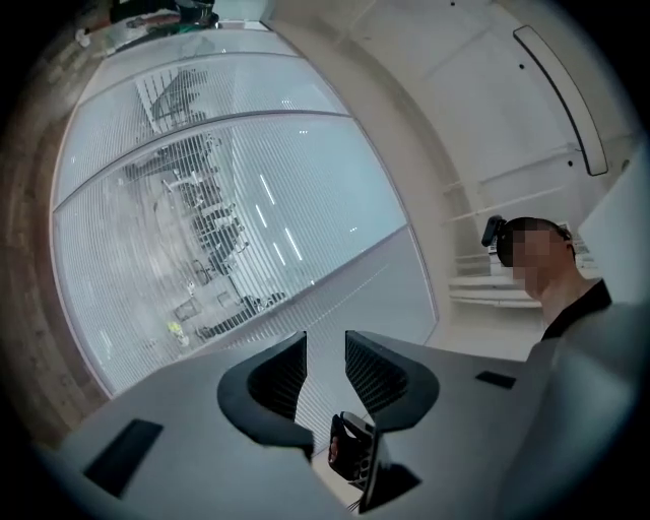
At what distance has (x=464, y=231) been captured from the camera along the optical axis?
56.03 inches

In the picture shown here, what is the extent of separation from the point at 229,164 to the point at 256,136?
0.733 ft

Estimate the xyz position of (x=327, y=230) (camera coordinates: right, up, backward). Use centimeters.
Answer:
(1.0, 14.6, -76.6)

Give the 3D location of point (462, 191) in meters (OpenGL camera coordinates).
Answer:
(1.495, 0.738, -1.264)

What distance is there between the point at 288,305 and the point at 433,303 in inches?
47.82

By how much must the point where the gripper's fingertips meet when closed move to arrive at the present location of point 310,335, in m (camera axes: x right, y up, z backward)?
(-0.079, -0.306, -0.559)

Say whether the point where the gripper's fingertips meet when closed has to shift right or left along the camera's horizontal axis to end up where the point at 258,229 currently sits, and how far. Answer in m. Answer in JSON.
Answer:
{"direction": "left", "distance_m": 0.296}

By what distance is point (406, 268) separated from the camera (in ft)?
3.32

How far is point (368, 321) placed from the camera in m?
0.82

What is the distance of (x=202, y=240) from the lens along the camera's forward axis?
1.693 ft

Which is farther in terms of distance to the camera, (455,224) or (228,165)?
(455,224)

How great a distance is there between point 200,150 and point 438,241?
184.1 cm

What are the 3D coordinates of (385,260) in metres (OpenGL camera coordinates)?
(0.375, -0.011, -0.924)

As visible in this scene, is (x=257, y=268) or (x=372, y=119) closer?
(x=257, y=268)

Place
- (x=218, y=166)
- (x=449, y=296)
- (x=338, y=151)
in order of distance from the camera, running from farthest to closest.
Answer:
1. (x=449, y=296)
2. (x=338, y=151)
3. (x=218, y=166)

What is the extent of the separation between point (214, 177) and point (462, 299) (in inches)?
88.56

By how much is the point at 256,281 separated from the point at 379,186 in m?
0.97

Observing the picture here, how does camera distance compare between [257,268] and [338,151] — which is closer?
[257,268]

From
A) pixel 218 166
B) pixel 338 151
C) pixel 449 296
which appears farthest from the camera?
pixel 449 296

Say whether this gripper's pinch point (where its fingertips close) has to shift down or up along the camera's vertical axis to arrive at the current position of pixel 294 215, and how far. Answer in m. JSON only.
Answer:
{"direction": "up", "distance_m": 0.256}

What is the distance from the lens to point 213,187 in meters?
0.54

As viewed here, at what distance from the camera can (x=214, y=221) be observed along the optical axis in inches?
21.33

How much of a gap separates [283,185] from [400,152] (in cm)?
115.7

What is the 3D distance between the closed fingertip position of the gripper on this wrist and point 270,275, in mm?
571

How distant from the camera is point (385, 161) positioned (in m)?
1.03

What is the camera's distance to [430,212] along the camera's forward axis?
4.058 ft

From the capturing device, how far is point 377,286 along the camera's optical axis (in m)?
0.87
